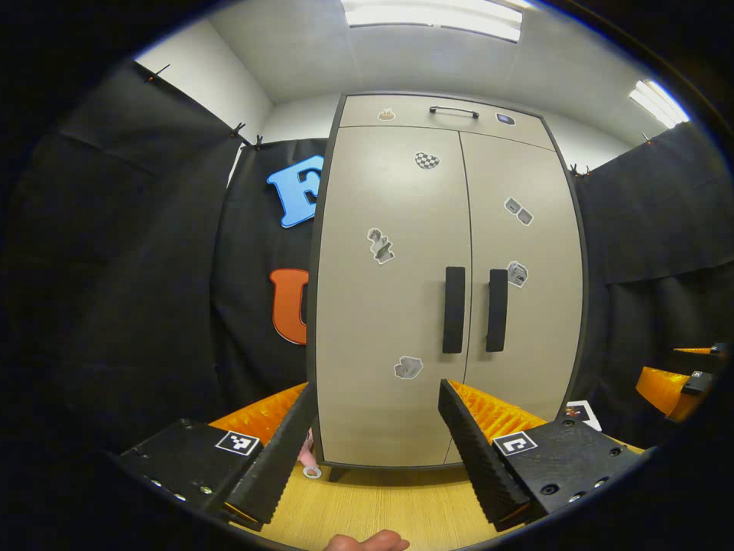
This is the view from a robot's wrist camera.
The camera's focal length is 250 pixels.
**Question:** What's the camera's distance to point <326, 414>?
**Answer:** The camera is 362 millimeters from point <326, 414>.

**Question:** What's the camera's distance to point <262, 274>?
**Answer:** The camera is 862 millimeters from point <262, 274>.

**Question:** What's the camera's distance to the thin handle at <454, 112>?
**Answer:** The camera is 408 millimeters from the thin handle at <454, 112>.

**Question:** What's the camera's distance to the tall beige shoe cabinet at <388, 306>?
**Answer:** The camera is 371 millimeters from the tall beige shoe cabinet at <388, 306>.

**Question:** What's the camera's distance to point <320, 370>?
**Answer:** The camera is 369 millimeters from point <320, 370>.

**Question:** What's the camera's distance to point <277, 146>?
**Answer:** The camera is 932 millimeters from point <277, 146>.

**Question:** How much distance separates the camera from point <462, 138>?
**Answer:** Maybe 396 millimeters.

